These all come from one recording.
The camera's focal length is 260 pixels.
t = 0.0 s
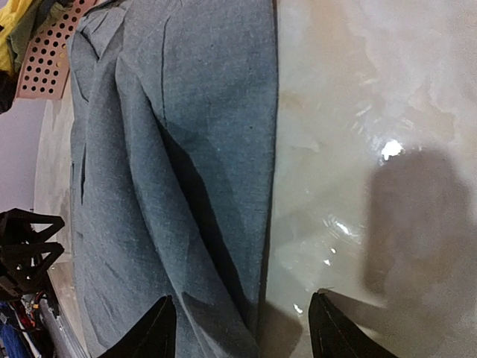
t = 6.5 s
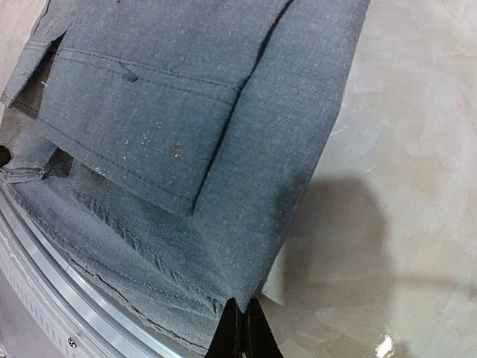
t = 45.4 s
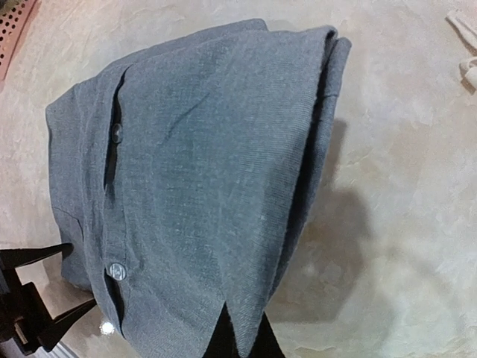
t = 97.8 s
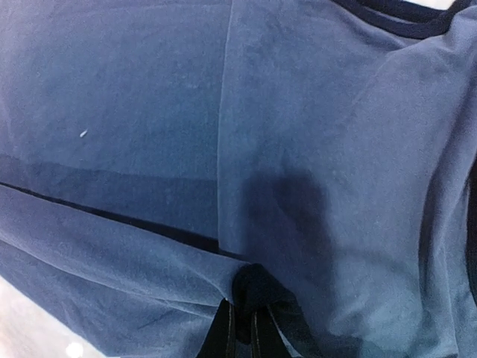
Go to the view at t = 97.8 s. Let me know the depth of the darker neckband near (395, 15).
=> 12.3 cm
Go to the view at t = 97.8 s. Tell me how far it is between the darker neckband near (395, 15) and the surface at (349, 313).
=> 19.2 cm
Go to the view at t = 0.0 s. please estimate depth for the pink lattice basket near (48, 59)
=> 28.3 cm
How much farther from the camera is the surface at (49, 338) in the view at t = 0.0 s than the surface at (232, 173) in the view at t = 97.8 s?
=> 40.1 cm
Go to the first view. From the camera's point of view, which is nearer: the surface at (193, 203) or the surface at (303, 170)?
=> the surface at (303, 170)
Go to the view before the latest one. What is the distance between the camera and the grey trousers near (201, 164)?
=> 13.1 cm
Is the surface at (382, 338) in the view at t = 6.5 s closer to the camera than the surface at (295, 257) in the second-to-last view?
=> yes
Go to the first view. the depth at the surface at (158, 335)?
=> 7.1 cm
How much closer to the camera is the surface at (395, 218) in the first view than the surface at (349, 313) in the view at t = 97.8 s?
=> 4.4 cm
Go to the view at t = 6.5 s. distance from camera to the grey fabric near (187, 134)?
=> 9.1 cm
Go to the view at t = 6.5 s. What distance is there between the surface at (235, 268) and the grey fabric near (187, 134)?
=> 5.2 cm
